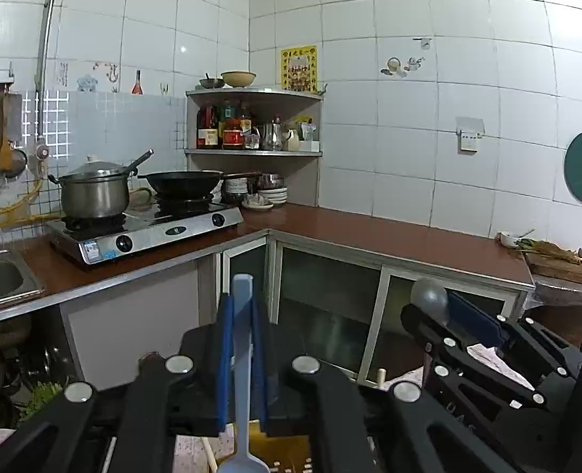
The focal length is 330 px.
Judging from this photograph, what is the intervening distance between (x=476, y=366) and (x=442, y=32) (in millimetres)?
1759

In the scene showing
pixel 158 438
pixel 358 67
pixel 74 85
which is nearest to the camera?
pixel 158 438

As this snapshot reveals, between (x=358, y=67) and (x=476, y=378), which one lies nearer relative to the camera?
(x=476, y=378)

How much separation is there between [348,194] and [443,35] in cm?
103.7

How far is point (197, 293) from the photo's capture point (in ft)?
4.033

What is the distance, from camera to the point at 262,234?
139.9cm

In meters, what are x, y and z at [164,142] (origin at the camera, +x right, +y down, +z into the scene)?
(-0.641, -0.483, 1.542)

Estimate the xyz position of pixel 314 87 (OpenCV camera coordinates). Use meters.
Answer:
(0.157, -0.856, 1.768)

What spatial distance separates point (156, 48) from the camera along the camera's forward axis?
1.352 metres

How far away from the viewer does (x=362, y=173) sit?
174.9cm

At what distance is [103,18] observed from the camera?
105.2cm

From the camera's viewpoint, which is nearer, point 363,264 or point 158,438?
point 158,438

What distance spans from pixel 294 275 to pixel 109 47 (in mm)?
1350

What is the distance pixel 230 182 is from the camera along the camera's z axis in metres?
1.825

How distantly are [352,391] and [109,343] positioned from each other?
1.055 meters

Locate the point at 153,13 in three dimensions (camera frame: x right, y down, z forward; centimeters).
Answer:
(-65.0, -112.6, 126.5)

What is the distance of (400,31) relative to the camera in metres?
1.431

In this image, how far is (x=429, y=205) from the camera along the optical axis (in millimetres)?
1595

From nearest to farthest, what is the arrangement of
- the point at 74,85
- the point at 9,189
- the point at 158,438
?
the point at 158,438
the point at 9,189
the point at 74,85

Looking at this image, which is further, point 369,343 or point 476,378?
point 369,343

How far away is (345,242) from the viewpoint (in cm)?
130.5

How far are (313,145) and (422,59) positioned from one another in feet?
2.561

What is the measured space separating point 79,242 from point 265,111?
135.5 centimetres
